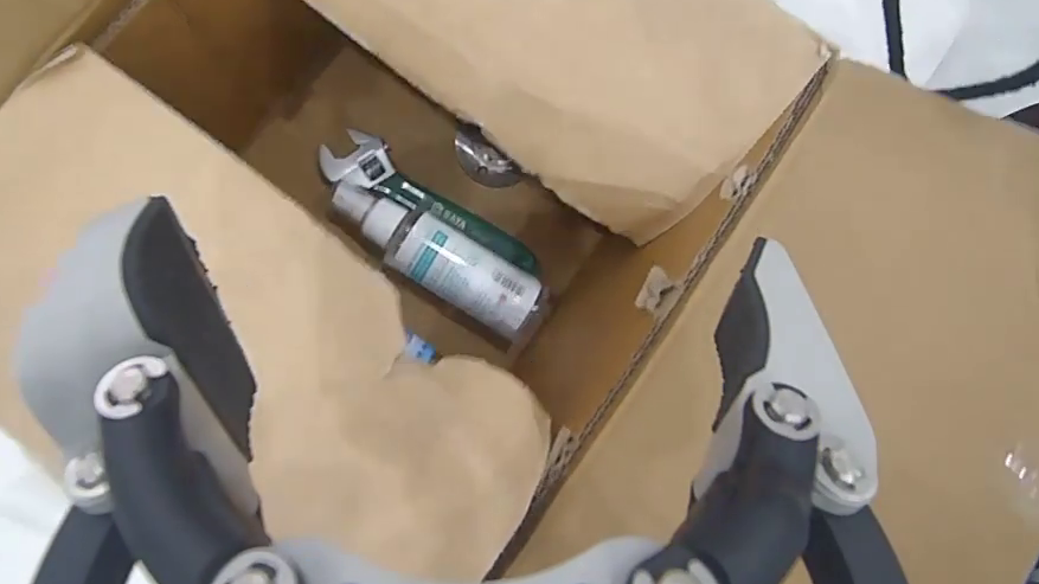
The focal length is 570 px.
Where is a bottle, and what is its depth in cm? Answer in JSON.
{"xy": [460, 274], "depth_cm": 31.4}
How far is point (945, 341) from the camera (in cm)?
18.9
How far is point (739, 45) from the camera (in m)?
0.237
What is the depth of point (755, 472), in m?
0.075
